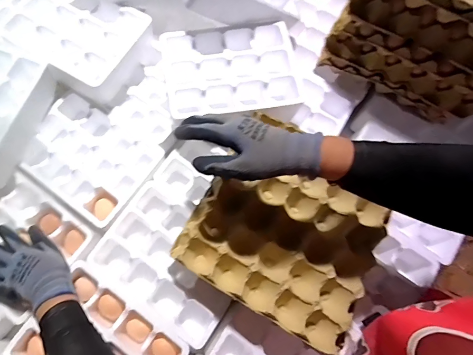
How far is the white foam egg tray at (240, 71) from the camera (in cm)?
59.7
